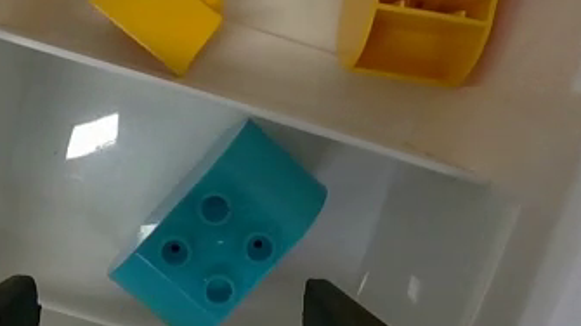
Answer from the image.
The horizontal offset in the image from the tool tip to the larger container at (23, 137) is 5 cm left.
Depth-wise, along the approach, the larger container at (23, 137) lies in front of the fingers by 8 cm.
To bring the tool in line with the cyan lego at (241, 210), nudge it right.
Measured along the approach axis, the fingertips are short of the cyan lego at (241, 210) by 4 cm.
